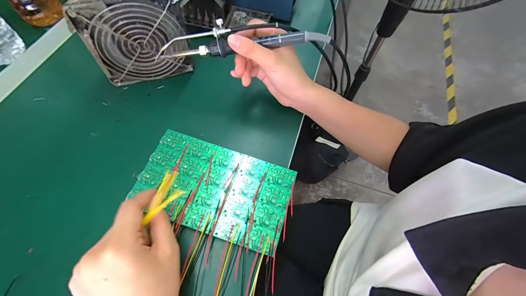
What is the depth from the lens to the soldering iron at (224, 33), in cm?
29.4
